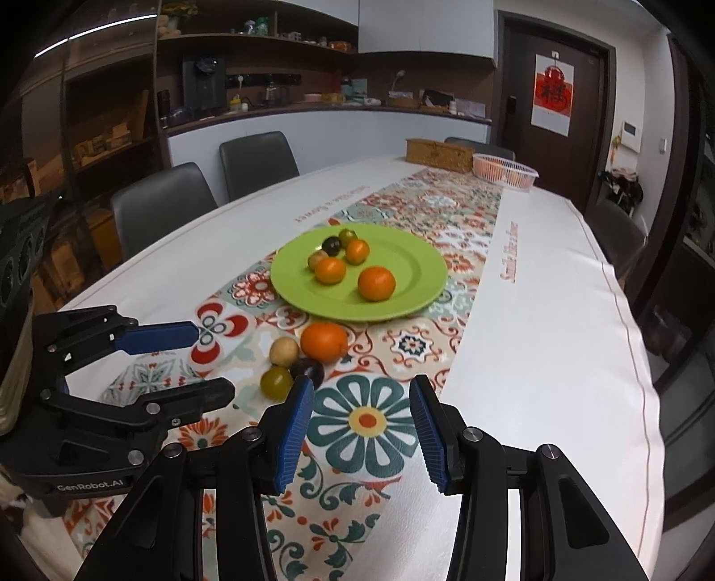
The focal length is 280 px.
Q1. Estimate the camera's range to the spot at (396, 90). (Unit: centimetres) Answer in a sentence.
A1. The spot at (396, 90) is at a depth of 175.0 cm.

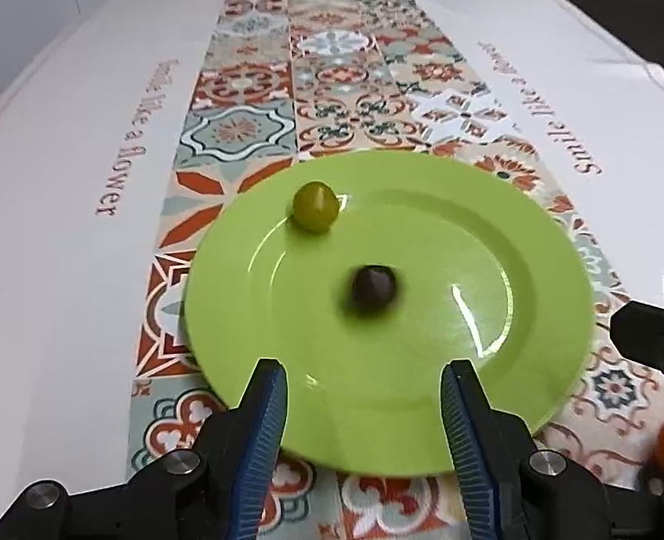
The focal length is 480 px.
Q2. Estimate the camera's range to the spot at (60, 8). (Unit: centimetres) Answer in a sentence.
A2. The spot at (60, 8) is at a depth of 139.4 cm.

